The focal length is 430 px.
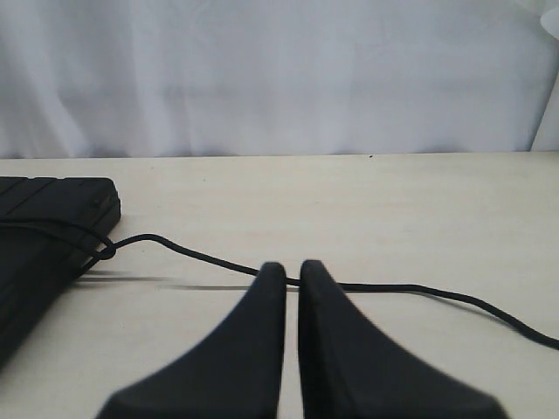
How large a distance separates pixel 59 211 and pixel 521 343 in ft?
1.478

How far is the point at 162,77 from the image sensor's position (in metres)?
0.694

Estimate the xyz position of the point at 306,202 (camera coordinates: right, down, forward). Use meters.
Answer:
(0.038, 0.013, 0.597)

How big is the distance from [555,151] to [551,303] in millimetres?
432

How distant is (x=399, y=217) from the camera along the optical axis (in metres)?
0.557

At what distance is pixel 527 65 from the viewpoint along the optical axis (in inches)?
26.79

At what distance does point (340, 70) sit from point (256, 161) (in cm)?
19.9

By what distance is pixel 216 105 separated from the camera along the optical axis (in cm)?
71.5

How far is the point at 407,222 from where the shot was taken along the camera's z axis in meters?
0.548

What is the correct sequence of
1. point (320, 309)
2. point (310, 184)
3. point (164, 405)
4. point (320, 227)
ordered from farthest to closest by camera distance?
point (310, 184) → point (320, 227) → point (320, 309) → point (164, 405)

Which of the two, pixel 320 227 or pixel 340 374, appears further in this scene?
pixel 320 227

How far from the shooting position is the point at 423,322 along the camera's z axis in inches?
15.53

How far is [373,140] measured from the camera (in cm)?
74.4

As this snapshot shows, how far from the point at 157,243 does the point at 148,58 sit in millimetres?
325

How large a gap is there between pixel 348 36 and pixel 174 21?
10.35 inches

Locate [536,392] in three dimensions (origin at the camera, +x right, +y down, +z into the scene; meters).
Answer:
(0.197, 0.153, 0.330)

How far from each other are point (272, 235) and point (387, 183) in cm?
21.8

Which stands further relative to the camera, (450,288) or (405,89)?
(405,89)

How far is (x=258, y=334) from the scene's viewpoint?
0.253ft

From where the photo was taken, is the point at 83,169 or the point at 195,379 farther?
the point at 83,169

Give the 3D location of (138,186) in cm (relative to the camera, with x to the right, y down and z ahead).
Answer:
(-20.9, -0.9, 64.5)

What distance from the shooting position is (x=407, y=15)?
0.644 meters

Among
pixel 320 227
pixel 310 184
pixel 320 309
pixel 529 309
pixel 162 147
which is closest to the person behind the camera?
pixel 320 309
